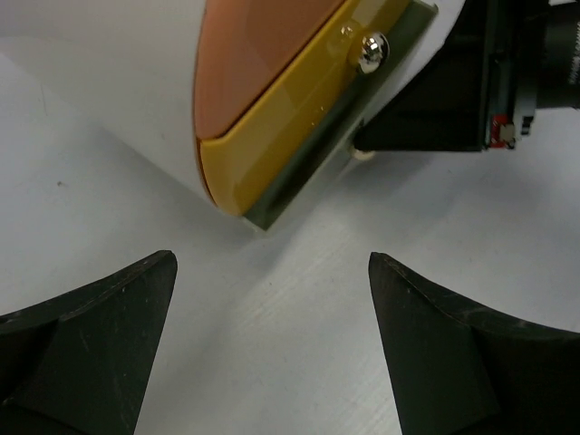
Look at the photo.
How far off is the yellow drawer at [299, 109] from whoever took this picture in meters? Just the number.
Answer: 0.177
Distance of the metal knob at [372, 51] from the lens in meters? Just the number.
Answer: 0.188
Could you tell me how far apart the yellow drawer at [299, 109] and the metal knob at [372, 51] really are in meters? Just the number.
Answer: 0.053
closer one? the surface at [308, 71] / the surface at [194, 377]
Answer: surface at [308, 71]
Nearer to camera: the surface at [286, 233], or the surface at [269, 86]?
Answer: surface at [269, 86]
